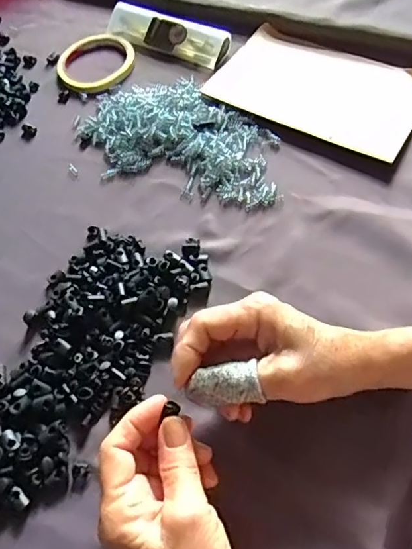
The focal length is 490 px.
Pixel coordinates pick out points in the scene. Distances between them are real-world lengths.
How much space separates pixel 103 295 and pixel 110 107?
229 mm

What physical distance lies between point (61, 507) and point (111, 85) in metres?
0.411

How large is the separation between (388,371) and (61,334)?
22.7 cm

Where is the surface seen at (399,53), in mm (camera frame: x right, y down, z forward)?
(219, -253, 534)

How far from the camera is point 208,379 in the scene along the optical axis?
298 mm

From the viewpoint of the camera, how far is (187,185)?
45.2cm

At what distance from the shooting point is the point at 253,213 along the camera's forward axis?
435 millimetres

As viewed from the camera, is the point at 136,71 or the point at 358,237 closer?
the point at 358,237

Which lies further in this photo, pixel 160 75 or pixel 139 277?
pixel 160 75

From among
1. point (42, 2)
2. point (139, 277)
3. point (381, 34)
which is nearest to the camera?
point (139, 277)

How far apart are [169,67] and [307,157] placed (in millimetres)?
207

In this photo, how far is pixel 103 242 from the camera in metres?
0.417

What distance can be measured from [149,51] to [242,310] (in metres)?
0.402

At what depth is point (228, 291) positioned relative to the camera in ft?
1.307

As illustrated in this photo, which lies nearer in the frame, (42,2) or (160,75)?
(160,75)

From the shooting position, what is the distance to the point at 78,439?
34.6cm

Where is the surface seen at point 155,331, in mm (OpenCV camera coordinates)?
(-38, 40, 374)

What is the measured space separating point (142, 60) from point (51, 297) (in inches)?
12.65

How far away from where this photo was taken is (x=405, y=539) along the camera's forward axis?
1.178 ft

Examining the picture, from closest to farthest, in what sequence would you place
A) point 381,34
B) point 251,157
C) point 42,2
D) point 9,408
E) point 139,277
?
point 9,408, point 139,277, point 251,157, point 381,34, point 42,2

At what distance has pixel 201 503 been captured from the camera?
0.270 m

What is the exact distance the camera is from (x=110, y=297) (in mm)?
383

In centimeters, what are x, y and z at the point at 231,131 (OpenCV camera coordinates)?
(2.5, -14.7, 48.2)
